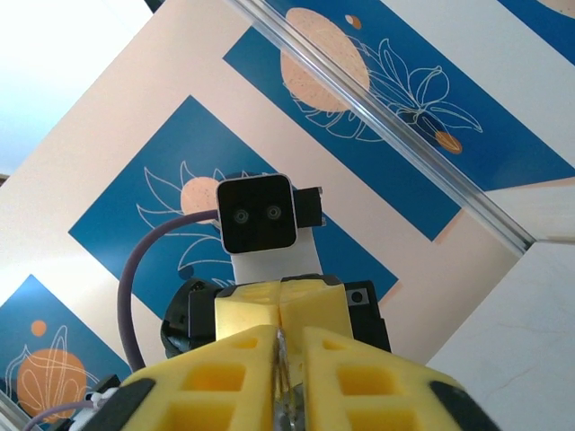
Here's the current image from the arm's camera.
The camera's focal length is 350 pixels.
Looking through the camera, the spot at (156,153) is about 789 millimeters away.
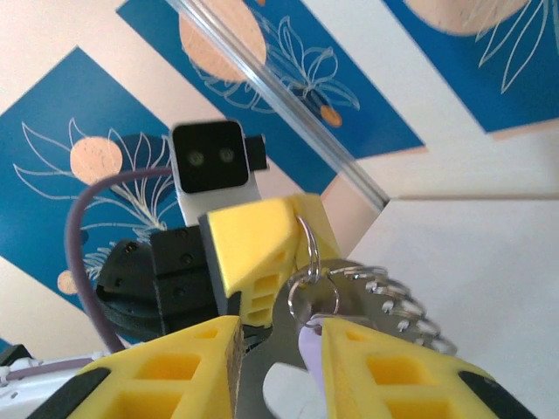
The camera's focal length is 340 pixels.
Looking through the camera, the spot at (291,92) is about 805 millimeters away.
